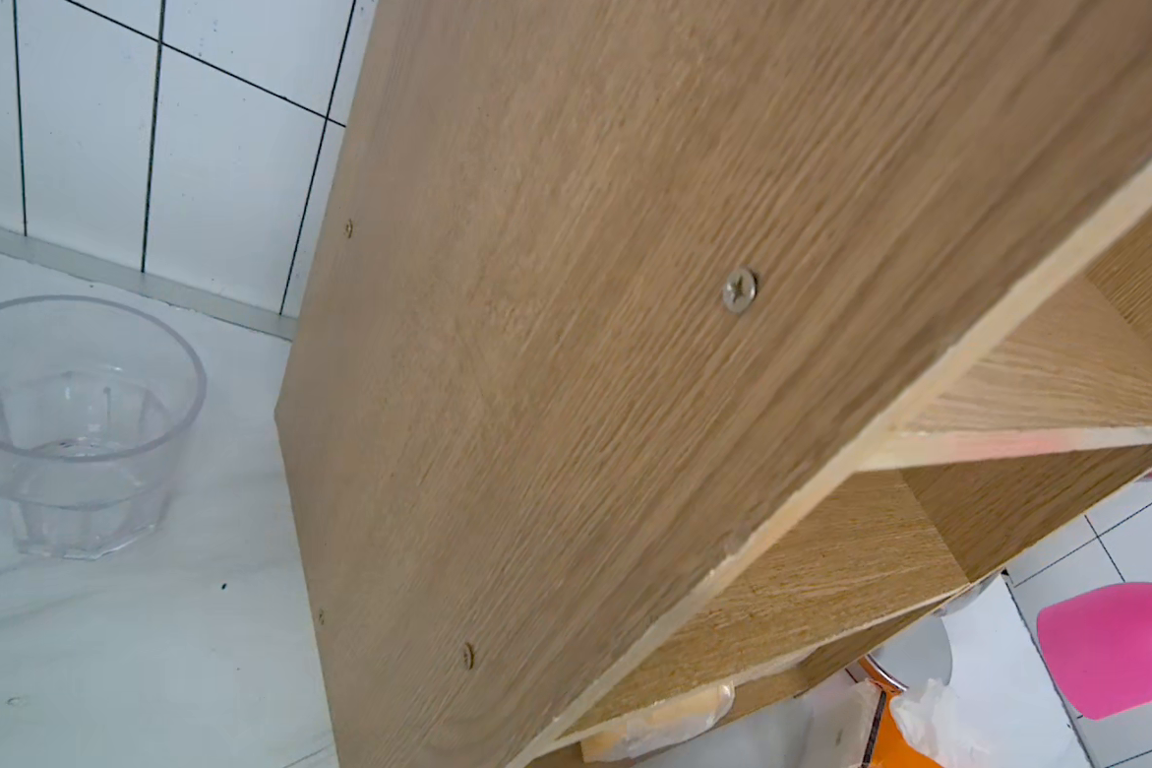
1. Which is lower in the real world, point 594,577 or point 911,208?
point 594,577
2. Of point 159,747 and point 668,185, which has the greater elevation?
point 668,185
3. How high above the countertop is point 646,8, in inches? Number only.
12.9
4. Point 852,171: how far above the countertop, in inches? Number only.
13.4
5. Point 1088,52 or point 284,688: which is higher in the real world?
point 1088,52
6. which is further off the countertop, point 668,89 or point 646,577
point 668,89
